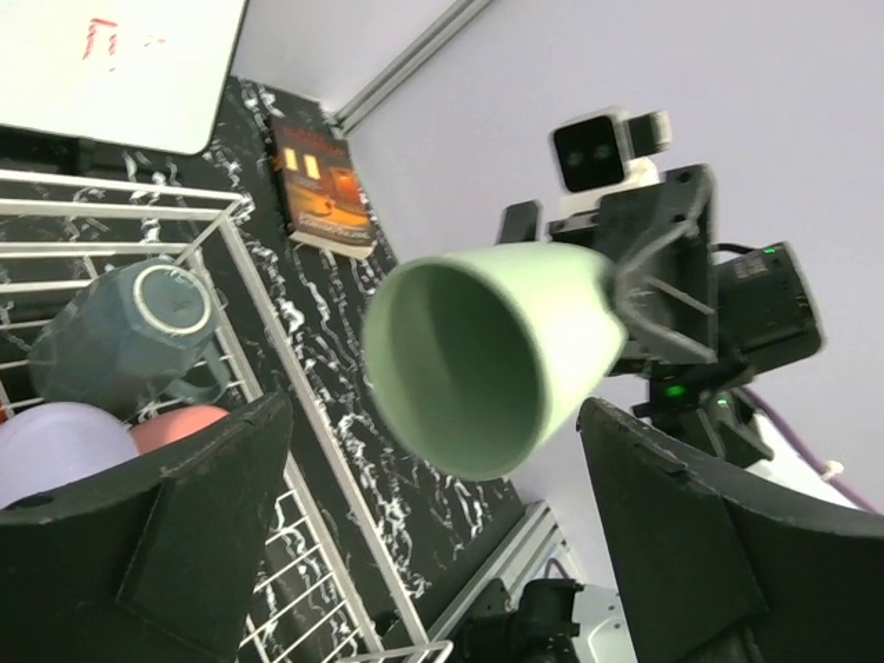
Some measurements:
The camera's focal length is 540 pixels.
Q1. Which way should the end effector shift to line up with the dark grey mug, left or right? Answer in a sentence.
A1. To bring the tool in line with the dark grey mug, nudge it left.

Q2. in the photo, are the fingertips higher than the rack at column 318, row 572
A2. Yes.

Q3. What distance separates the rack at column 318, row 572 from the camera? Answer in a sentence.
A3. As far as I can tell, the rack is 50.5 cm from the camera.

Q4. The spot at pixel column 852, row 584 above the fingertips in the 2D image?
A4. No.

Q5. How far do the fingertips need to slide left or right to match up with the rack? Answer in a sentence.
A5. In the left-right direction, the rack is displaced from the claw by 11.7 cm to the left.

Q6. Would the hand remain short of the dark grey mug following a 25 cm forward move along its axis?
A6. no

